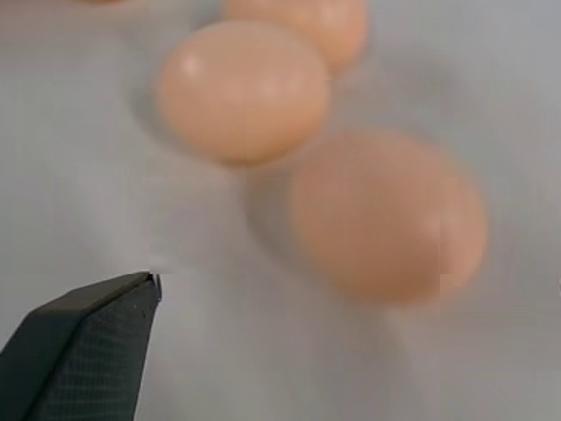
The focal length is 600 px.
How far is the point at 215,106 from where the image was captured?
0.162 metres

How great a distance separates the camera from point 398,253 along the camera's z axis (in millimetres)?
136

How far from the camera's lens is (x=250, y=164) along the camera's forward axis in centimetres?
18.5

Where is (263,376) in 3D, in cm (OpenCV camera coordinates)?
(-0.4, 3.9, 13.9)

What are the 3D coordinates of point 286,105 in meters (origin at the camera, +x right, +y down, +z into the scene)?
(0.002, -0.028, 0.163)

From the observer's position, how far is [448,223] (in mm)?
136

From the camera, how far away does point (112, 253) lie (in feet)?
0.547

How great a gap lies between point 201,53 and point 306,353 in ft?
0.276

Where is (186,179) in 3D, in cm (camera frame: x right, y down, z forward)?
(-2.8, -0.9, 18.5)

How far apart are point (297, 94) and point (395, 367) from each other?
0.251 feet

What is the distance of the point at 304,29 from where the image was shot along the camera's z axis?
0.189m

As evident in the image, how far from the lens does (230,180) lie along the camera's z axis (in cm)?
18.5

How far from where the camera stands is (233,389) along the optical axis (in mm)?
137

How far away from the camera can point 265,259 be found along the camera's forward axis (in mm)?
163
